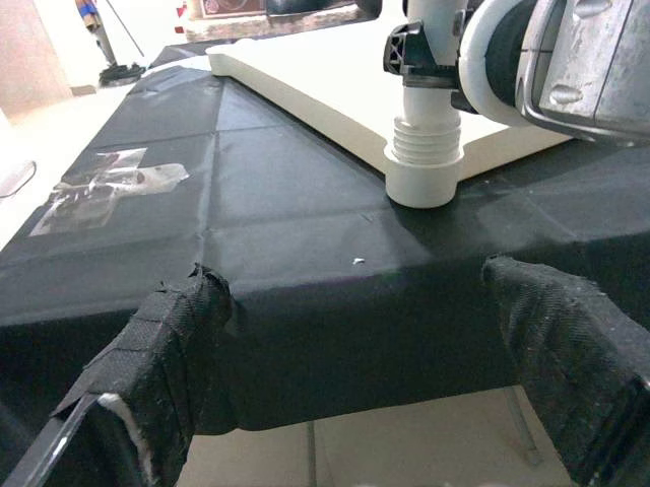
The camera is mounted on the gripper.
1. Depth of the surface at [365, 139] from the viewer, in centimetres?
roughly 36.5 centimetres
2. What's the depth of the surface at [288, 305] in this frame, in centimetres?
roughly 24.5 centimetres
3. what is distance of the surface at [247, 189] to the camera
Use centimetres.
roughly 35.2 centimetres
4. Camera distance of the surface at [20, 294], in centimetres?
roughly 25.5 centimetres
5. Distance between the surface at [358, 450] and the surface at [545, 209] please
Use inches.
roughly 28.0 inches
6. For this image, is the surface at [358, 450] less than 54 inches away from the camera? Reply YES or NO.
YES
